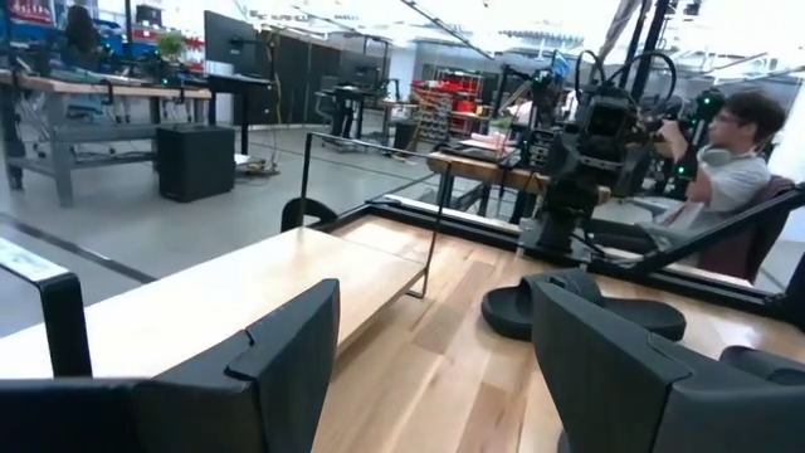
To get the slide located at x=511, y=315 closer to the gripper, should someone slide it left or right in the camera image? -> left
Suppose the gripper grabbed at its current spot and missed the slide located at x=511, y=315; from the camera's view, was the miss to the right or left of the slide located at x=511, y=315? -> left
